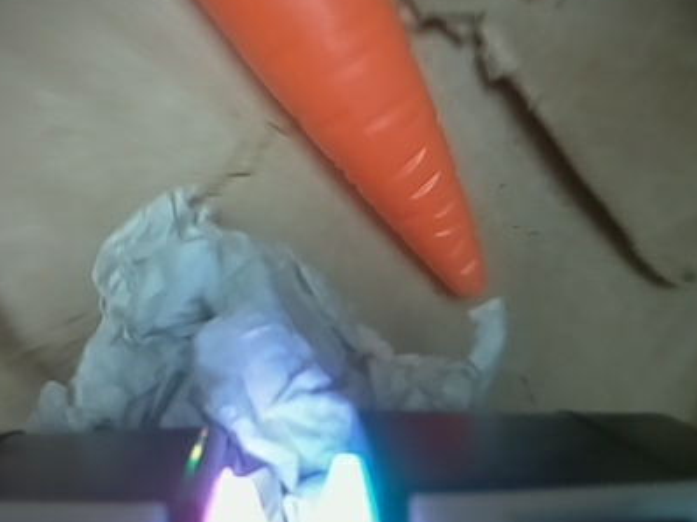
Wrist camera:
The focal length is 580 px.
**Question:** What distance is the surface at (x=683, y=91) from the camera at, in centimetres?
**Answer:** Close to 13.0 cm.

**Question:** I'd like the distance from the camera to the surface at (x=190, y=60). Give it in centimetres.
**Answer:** 10.5 cm or so.

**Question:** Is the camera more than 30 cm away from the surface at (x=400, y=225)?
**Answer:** no

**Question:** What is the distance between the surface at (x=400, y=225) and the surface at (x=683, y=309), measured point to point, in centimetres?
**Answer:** Roughly 6.9 cm in a straight line.

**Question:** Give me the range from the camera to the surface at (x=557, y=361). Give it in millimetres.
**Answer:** Somewhere near 122 mm.

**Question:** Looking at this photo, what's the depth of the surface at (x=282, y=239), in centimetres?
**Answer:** Its depth is about 10.8 cm.

